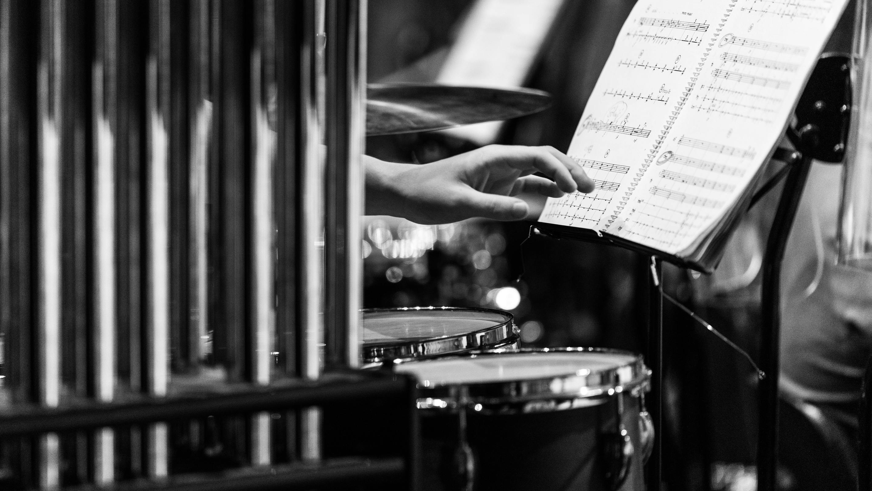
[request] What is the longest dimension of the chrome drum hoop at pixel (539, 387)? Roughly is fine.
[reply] 0.2m or so.
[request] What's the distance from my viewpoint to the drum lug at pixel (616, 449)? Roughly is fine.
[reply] 1.5m, roughly.
